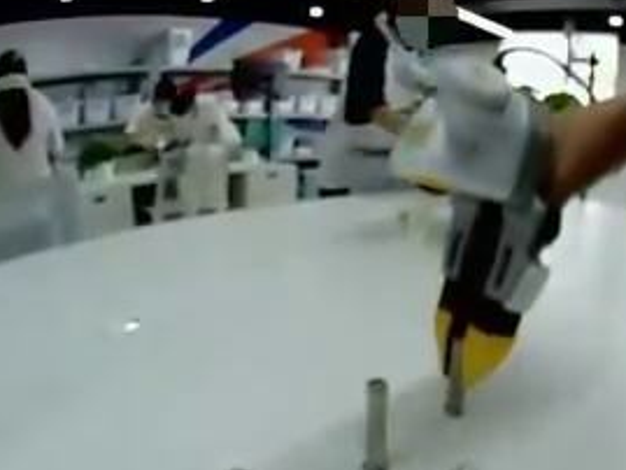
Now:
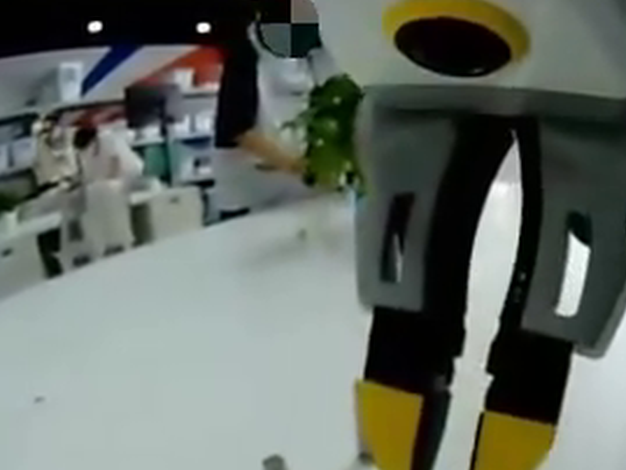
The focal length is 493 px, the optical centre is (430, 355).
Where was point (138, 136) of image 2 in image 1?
[240, 108]
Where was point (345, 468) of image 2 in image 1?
[430, 414]
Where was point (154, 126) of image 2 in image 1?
[258, 101]
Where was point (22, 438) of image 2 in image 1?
[111, 352]
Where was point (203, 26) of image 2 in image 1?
[316, 11]
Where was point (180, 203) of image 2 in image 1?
[277, 178]
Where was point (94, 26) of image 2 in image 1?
out of view
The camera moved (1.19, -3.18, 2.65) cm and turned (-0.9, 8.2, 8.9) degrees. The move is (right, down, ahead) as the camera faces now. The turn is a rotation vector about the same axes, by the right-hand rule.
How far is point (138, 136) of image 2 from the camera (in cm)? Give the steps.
Match in image 1: (240, 108)
Lens distortion: too large to triangulate
Depth by eye ≈ 325.7 cm
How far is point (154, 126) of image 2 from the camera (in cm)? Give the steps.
Match in image 1: (258, 101)
Lens distortion: too large to triangulate
Depth by eye ≈ 334.3 cm
